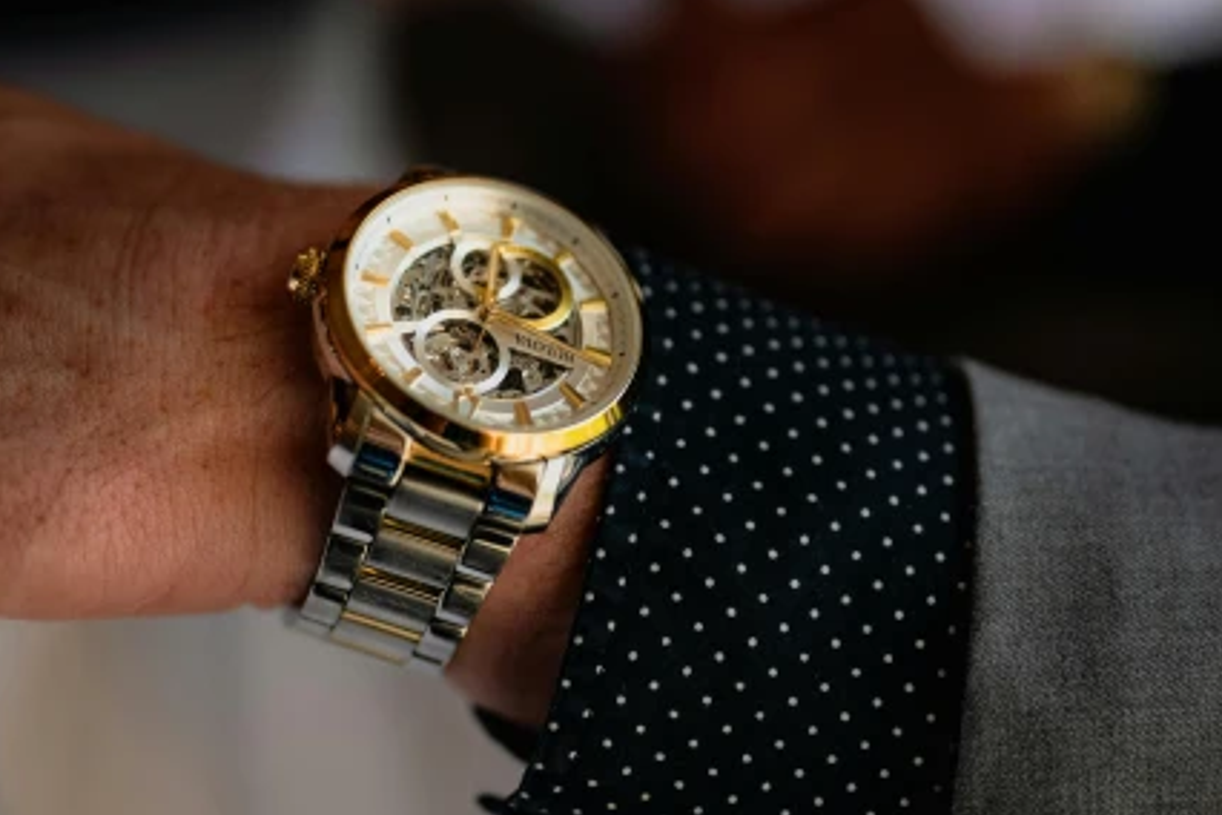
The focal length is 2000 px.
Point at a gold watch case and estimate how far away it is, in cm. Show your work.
Location: (460, 245)
Opposite edges: (302, 253), (638, 377)
Size in pixels = sqrt((638 - 302)^2 + (377 - 253)^2) = 358 px
True size ≈ 4.6 cm
Distance = focal length * true size / size in pixels = 2000 * 4.6 / 358 = 25.7 cm
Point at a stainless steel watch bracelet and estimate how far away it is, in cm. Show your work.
Location: (411, 552)
Opposite edges: (357, 649), (457, 466)
Size in pixels = sqrt((457 - 357)^2 + (649 - 466)^2) = 209 px
True size ≈ 2.6 cm
Distance = focal length * true size / size in pixels = 2000 * 2.6 / 209 = 24.9 cm
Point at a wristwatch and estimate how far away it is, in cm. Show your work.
Location: (457, 394)
Opposite edges: (388, 658), (514, 187)
Size in pixels = sqrt((514 - 388)^2 + (658 - 187)^2) = 488 px
True size ≈ 6.1 cm
Distance = focal length * true size / size in pixels = 2000 * 6.1 / 488 = 25.0 cm
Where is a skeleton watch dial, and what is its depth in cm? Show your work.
Location: (491, 308)
Opposite edges: (354, 233), (629, 380)
Size in pixels = sqrt((629 - 354)^2 + (380 - 233)^2) = 312 px
True size ≈ 4.1 cm
Distance = focal length * true size / size in pixels = 2000 * 4.1 / 312 = 26.3 cm
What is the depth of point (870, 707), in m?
0.25
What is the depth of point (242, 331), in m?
0.26
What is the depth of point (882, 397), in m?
0.27
